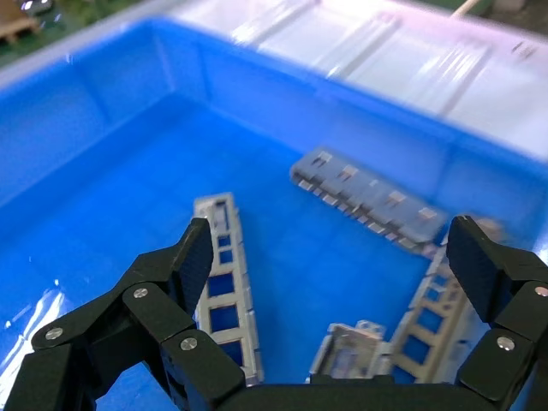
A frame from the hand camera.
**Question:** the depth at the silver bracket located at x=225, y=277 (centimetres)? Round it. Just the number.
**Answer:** 23

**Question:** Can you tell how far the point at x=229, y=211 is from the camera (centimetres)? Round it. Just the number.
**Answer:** 26

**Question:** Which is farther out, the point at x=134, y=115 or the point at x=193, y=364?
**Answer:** point at x=134, y=115

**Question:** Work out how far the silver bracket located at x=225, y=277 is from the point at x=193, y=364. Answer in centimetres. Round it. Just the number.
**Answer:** 15

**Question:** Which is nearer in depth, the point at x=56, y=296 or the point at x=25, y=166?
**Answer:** point at x=56, y=296

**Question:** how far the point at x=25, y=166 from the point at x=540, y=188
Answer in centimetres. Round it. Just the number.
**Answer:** 37

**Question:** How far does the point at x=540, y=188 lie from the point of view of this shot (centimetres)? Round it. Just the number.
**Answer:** 20

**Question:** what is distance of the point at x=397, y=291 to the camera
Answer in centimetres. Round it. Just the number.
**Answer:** 23

